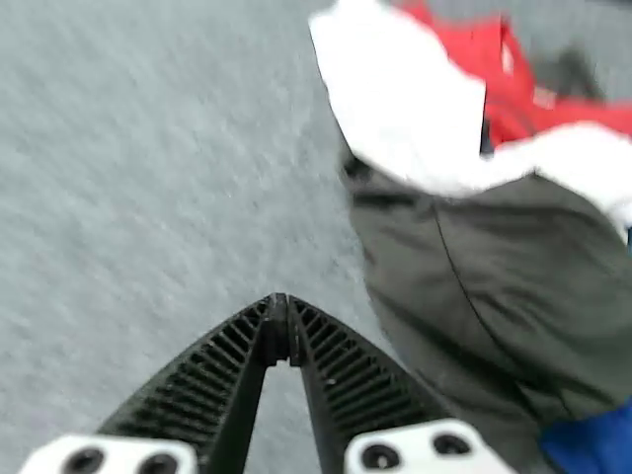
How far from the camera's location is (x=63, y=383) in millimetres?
274

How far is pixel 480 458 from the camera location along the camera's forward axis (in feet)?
0.23

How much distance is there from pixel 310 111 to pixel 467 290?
0.17 m

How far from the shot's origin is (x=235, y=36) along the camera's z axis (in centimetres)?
34.8

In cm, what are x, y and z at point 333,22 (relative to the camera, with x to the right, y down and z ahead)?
(2.2, -15.5, 33.7)

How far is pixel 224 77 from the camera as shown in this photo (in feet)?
1.10

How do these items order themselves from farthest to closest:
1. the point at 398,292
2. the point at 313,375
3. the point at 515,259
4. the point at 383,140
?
1. the point at 383,140
2. the point at 398,292
3. the point at 515,259
4. the point at 313,375

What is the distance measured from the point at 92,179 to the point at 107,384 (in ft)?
0.46

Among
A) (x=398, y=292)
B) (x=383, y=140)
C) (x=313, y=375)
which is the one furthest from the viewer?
(x=383, y=140)

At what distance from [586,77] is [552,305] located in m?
0.20

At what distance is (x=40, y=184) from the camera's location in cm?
31.7

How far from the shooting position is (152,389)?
90 millimetres

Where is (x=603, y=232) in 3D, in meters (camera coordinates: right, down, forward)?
(0.133, 0.001, 0.200)

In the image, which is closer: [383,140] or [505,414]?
[505,414]

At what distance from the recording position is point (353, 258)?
0.28 meters

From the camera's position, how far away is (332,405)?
0.09 m

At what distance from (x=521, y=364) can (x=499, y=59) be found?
213mm

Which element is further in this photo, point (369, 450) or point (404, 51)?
point (404, 51)

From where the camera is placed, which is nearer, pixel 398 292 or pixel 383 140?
pixel 398 292

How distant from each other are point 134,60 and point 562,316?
0.33 m

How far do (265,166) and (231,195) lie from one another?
31 mm

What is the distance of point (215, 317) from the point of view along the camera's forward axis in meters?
0.28

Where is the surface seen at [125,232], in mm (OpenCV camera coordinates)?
(-119, 2, 301)
